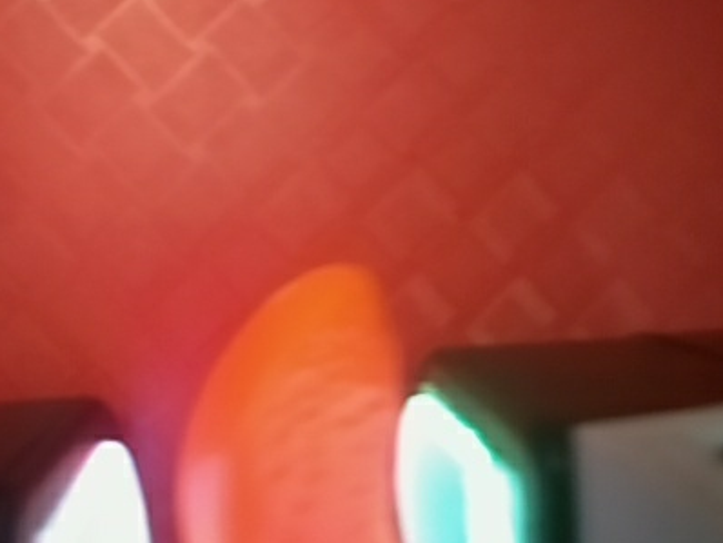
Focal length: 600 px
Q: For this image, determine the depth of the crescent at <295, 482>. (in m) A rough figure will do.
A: About 0.06m
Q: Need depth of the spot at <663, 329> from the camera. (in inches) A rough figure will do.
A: About 3in
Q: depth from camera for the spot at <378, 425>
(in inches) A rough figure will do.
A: About 3in
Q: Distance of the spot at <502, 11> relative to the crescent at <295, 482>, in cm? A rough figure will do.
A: About 6cm
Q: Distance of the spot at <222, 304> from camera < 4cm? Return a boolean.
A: False
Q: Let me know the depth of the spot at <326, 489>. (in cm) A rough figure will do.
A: About 7cm
